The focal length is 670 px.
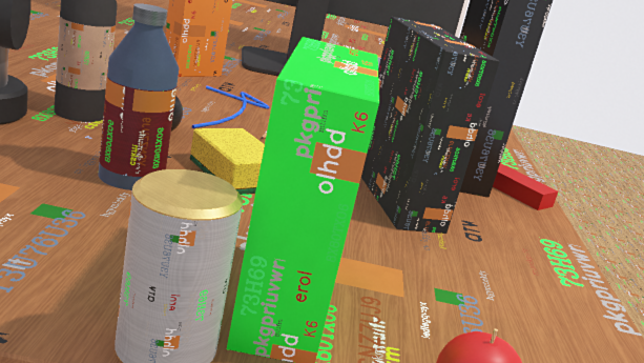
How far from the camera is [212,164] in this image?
742mm

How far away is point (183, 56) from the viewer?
1.082m

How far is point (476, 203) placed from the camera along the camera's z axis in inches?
33.37

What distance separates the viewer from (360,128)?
0.413m

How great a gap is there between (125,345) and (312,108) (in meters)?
0.190

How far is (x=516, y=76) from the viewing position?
0.816 meters

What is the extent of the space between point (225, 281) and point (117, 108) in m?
0.289

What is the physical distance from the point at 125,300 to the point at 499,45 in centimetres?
55.6

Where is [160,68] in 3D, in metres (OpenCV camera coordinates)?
(-0.151, -0.105, 0.645)

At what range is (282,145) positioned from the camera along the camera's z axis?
0.420 meters

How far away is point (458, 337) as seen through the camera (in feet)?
1.507

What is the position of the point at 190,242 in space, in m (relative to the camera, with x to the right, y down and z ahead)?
(-0.076, 0.035, 0.398)

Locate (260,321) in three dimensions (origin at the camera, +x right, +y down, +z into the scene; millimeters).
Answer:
(-42, 96, 467)

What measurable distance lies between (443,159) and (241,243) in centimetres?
23.0

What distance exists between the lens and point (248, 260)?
451mm

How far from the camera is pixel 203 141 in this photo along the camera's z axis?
0.756 metres
